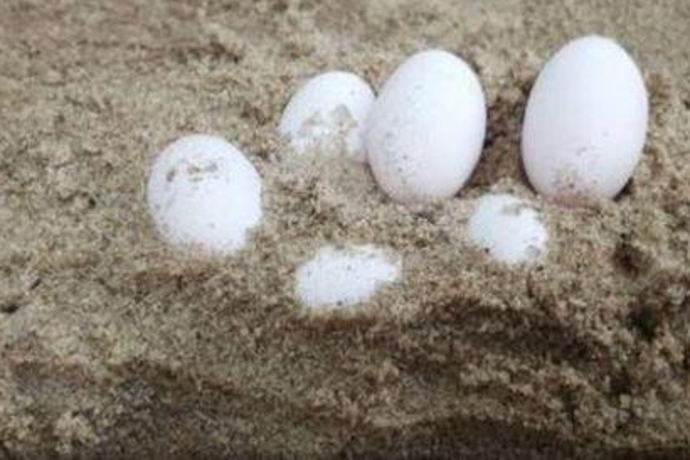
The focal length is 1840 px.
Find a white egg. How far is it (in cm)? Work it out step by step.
Location: (584, 122)
Edges: (567, 204), (603, 39)
Apparent size = √((603 − 567)² + (204 − 39)²) = 169 px
Real size ≈ 5.5 cm
Distance = focal length × real size / apparent size = 1840 × 5.5 / 169 = 59.9 cm
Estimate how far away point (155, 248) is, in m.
0.602
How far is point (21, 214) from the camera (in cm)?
63.9
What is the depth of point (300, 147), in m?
0.622
